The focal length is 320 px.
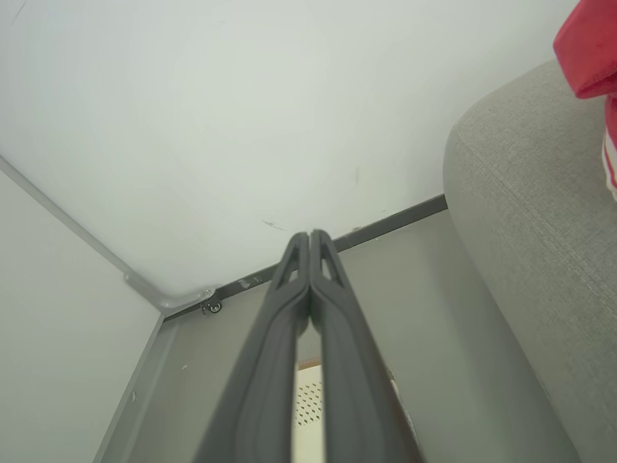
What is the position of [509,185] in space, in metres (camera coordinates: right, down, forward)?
(0.195, -0.045, 0.319)

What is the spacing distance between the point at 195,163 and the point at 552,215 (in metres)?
0.73

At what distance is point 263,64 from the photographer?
2.155ft

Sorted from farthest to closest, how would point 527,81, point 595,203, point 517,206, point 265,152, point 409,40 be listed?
point 265,152 > point 409,40 > point 527,81 > point 517,206 > point 595,203

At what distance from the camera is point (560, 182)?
0.887 feet

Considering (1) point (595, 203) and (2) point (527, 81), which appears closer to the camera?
(1) point (595, 203)

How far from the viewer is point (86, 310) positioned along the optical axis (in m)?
0.83

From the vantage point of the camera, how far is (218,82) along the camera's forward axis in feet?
2.23

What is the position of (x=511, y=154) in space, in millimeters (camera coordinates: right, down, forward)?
(205, -77, 333)

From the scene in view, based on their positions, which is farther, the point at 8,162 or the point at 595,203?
the point at 8,162

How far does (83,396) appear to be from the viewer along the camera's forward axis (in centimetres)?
72.4

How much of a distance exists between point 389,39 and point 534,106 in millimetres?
371

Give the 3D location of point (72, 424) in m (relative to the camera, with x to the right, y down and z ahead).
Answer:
(-0.560, 0.456, 0.676)

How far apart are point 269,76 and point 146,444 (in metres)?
0.94

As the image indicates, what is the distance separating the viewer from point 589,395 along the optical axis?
21.6 centimetres

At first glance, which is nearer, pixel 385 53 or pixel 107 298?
pixel 385 53

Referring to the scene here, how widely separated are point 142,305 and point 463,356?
0.93 meters

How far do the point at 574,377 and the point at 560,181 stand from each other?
0.512 feet

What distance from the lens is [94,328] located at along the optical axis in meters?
0.83

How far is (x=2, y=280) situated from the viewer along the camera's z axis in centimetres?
68.2

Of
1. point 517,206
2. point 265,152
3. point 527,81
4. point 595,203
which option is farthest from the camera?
point 265,152

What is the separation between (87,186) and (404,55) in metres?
0.84

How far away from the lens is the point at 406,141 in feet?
2.44
